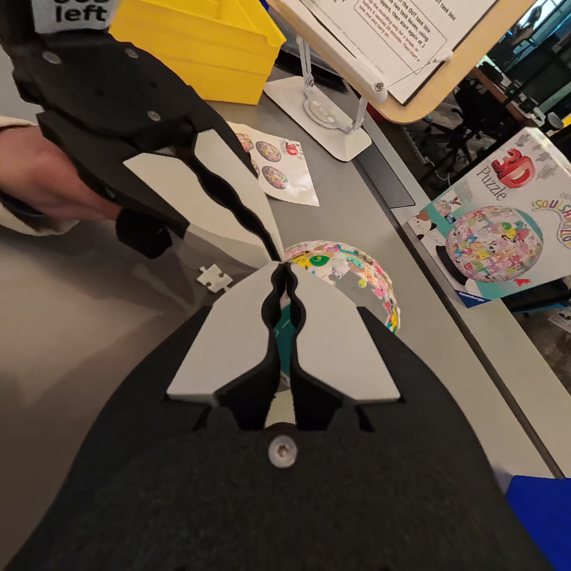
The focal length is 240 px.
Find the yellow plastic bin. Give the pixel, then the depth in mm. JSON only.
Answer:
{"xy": [200, 46], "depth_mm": 314}

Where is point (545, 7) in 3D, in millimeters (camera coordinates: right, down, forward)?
(4231, -4516, 3893)

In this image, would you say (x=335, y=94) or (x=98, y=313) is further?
(x=335, y=94)

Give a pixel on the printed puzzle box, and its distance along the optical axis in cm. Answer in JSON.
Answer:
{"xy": [500, 222], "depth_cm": 35.3}

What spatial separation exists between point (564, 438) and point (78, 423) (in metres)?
0.633

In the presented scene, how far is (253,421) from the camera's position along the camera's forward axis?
21.7 cm

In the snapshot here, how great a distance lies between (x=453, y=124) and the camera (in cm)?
305.4

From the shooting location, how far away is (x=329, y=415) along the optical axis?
0.069 m

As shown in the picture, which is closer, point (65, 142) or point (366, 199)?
point (65, 142)

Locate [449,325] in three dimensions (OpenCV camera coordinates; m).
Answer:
(0.262, 0.064, 0.383)

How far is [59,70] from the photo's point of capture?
0.108 metres

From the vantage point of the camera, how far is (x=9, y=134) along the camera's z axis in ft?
0.467

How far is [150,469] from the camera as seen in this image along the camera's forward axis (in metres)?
0.046

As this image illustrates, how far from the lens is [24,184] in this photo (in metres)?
0.142

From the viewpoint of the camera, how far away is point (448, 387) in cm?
32.8

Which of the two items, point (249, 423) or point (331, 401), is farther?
point (249, 423)

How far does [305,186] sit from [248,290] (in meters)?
0.337

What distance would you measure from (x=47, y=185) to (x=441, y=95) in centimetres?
45.7

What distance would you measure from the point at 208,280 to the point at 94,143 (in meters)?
0.160
